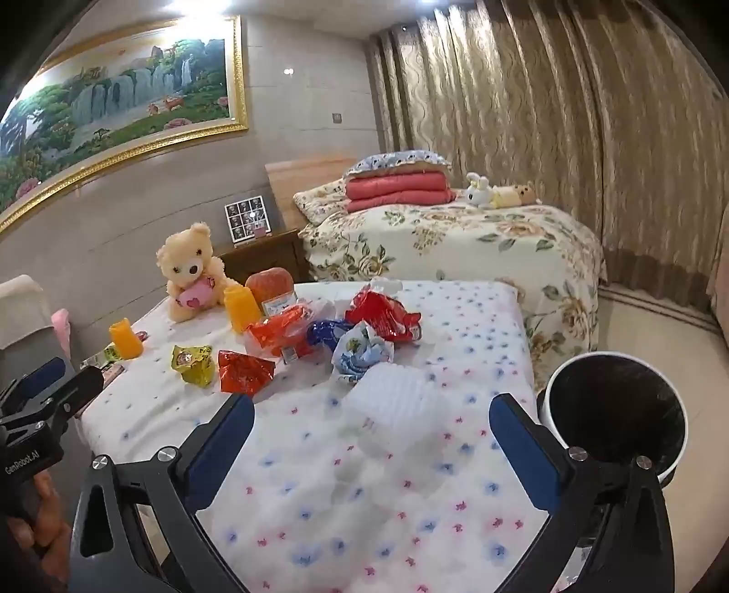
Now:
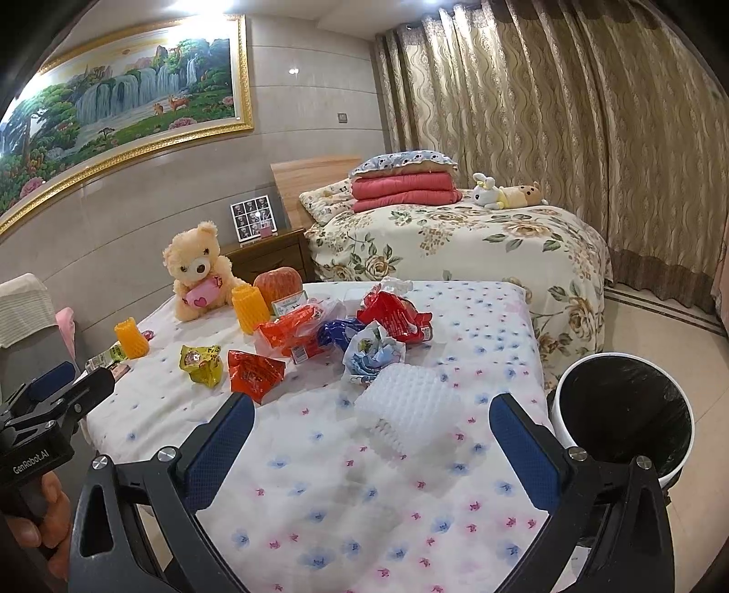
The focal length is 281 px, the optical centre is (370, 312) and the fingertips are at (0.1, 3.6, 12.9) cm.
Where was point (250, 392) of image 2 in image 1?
[243, 392]
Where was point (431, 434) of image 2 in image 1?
[418, 434]
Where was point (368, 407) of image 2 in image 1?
[355, 406]
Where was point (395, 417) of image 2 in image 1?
[382, 417]
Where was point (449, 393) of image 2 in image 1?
[437, 393]
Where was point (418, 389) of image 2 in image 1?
[405, 388]
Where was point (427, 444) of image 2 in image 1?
[414, 443]
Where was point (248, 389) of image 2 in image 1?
[239, 389]
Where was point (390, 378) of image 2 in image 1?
[377, 377]
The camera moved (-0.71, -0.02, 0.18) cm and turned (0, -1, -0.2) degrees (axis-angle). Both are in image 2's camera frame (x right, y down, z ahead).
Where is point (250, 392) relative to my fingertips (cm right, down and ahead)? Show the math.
In image 1: (243, 392)
Lens distortion: too large to triangulate
Depth ≈ 27.3 cm
Right of the camera ≈ -12.9 cm
Down from the camera ≈ 8.5 cm
From the fingertips = (right, down, depth) − fingertips = (-12.9, 8.5, 27.3) − (0.1, 3.6, 12.9) = (-13.0, 4.9, 14.4) cm
Between the fingers? no
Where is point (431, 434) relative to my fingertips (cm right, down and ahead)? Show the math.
In image 1: (418, 434)
Lens distortion: small
Without the rotation = (418, 434) rotated by (0, 1, 0.2) degrees = (423, 435)
Shift in x = 423 − 431 = -8 px, too small to triangulate
Depth ≈ 19.0 cm
Right of the camera ≈ 4.5 cm
Down from the camera ≈ 9.0 cm
From the fingertips = (right, down, depth) − fingertips = (4.5, 9.0, 19.0) − (0.1, 3.6, 12.9) = (4.4, 5.4, 6.1) cm
Between the fingers? no
